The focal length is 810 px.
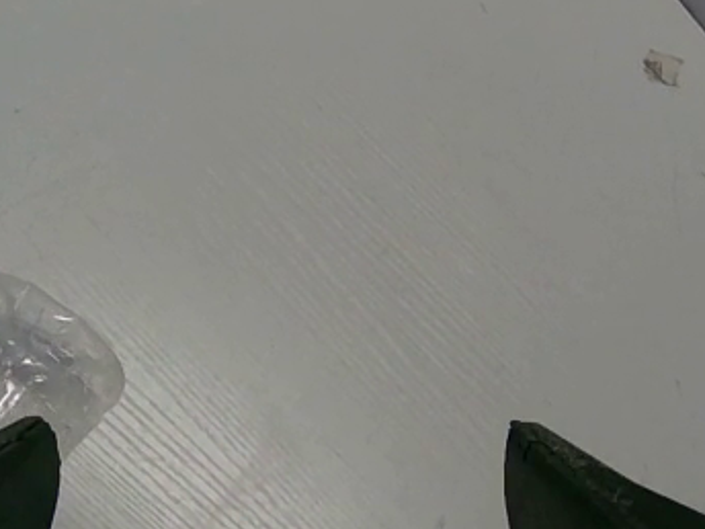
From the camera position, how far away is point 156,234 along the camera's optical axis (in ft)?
1.094

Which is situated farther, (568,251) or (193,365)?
(568,251)

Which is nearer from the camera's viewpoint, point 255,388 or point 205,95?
point 255,388

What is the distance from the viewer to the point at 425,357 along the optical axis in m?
0.370

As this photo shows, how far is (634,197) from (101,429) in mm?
311

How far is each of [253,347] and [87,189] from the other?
0.094 meters

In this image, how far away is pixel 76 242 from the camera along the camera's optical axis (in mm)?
318

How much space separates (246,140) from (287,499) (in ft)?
0.519

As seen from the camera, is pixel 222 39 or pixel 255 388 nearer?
pixel 255 388

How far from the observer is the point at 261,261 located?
350 mm

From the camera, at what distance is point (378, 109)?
400mm

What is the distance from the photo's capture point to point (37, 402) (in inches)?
11.56

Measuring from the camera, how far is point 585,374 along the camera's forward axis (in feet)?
1.335

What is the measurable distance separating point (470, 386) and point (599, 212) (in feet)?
0.430

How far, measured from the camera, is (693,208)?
1.550ft

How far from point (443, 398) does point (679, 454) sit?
14.2cm

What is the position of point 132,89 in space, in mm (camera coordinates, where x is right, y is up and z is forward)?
(-94, 74, 348)

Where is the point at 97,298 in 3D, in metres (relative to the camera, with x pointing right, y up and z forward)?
(-0.101, -0.013, 0.315)

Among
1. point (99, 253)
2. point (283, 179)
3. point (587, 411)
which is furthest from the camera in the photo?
point (587, 411)

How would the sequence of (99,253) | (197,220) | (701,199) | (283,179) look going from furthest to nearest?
1. (701,199)
2. (283,179)
3. (197,220)
4. (99,253)

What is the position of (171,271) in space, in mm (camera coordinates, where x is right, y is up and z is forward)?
(-75, -3, 331)

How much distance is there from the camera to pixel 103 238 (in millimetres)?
324

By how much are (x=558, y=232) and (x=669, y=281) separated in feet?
0.246
